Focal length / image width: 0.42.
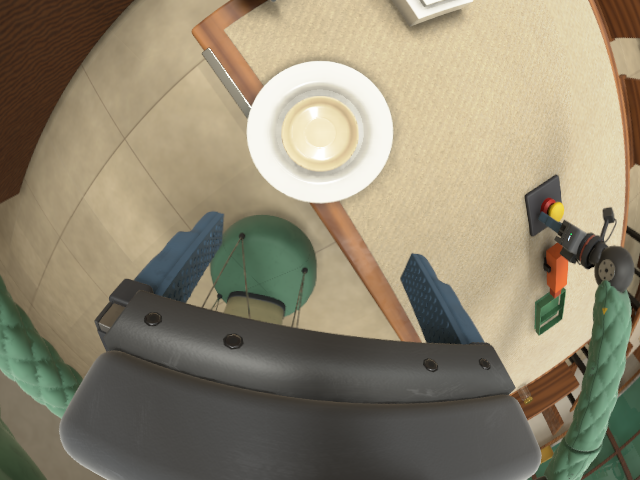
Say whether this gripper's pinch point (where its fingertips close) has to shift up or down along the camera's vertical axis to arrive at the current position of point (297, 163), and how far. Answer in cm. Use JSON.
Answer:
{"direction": "up", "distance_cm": 12.6}

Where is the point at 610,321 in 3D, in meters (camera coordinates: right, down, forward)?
(0.484, 0.136, 0.236)

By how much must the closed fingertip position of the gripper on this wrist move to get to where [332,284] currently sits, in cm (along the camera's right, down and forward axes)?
(7.1, 24.4, 132.1)

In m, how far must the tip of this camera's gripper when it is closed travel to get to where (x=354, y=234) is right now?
0.360

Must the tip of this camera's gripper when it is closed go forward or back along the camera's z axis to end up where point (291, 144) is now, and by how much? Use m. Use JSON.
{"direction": "forward", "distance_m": 0.256}

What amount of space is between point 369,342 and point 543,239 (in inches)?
27.92

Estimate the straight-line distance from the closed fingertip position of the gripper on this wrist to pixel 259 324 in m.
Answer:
0.093

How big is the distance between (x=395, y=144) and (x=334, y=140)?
0.106m

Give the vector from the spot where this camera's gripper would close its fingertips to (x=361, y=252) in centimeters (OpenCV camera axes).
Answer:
(8.4, 2.0, 37.2)

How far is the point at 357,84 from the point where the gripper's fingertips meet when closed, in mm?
334

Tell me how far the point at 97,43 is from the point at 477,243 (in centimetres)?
190.0

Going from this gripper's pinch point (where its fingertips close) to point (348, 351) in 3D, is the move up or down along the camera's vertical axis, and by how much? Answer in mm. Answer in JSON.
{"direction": "down", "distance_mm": 22}

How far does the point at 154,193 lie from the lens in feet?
3.981

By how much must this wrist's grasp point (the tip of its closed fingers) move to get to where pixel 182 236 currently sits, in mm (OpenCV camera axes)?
(-61, -6, -43)

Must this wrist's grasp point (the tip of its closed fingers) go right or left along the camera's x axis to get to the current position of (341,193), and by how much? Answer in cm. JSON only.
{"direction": "right", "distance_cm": 3.8}

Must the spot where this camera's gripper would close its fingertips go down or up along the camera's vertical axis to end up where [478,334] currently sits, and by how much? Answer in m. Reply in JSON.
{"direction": "down", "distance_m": 0.036}

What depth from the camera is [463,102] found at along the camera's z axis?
38.2 cm

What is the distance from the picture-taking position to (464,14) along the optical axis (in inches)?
11.87

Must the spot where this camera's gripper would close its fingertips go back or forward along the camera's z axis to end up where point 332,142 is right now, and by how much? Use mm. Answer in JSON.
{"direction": "forward", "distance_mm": 263}

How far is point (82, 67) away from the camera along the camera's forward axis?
83.8 cm
